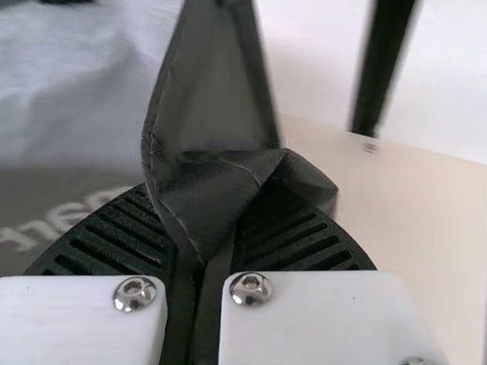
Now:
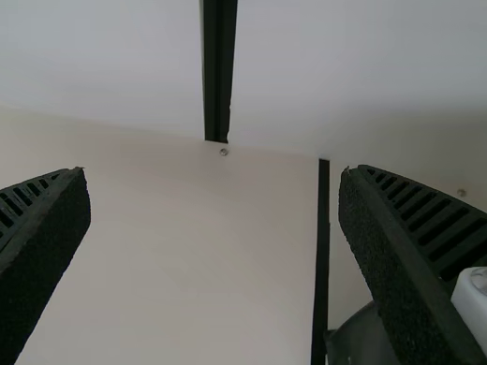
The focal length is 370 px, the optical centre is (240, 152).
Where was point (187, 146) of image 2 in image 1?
[326, 137]
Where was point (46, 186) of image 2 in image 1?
on the gripper
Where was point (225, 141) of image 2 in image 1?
[372, 135]
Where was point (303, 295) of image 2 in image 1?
[467, 349]
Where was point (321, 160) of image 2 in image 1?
out of view
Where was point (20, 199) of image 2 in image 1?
on the gripper
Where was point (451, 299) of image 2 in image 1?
on the gripper
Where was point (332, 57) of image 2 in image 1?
out of view
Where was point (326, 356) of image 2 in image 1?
out of view
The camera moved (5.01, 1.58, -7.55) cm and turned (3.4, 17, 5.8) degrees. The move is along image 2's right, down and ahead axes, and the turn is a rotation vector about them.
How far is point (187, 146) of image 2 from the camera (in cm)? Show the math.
Same point in image 1: (326, 137)
Lens distortion: small
Without the rotation = (326, 137) rotated by (-3.4, -17, -5.8) degrees = (214, 156)
Parallax in x = 214 - 187 = 27 px
Pixels from centre = 214 - 240 = -26 px
Depth = (focal length × move right - pixels from centre × move ahead) / parallax = (370 × 5.01 - (-26) × (-7.55)) / 27 = (1853.7 - 196.3) / 27 = 1657.4 / 27 = 61.4 cm
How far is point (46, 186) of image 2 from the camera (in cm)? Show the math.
Same point in image 1: it moves with the camera, so can't triangulate
Depth ≈ 10.0 cm
